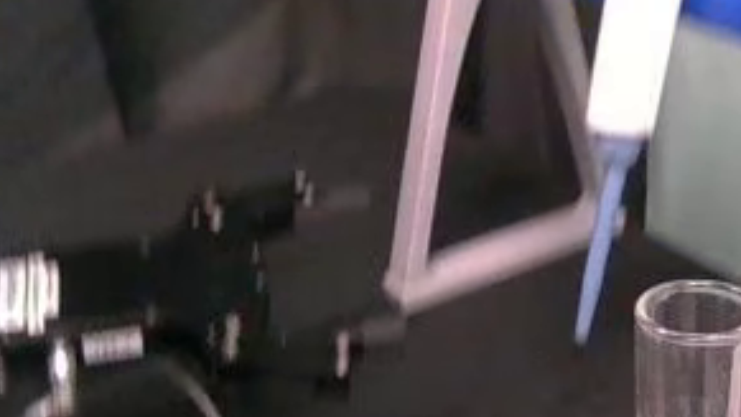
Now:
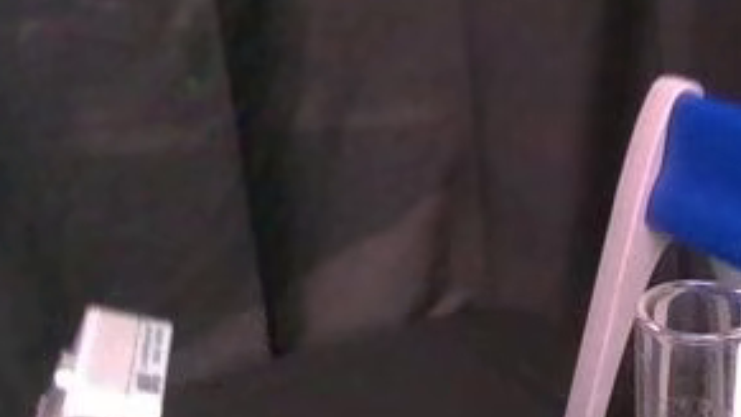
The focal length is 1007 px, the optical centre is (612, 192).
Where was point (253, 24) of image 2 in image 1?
out of view
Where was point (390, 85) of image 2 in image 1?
out of view
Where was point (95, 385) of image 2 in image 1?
out of view
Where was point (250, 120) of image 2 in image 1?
out of view
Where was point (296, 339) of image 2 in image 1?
[150, 119]
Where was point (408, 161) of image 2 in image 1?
out of view
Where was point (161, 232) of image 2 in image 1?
out of view
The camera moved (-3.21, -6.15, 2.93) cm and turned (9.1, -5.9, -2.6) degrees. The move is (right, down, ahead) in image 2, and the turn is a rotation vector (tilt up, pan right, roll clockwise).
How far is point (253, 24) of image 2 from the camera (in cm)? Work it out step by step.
In image 1: out of view, so can't triangulate
Depth: about 71.7 cm
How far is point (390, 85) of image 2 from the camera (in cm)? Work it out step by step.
In image 1: out of view, so can't triangulate
Depth: about 78.6 cm
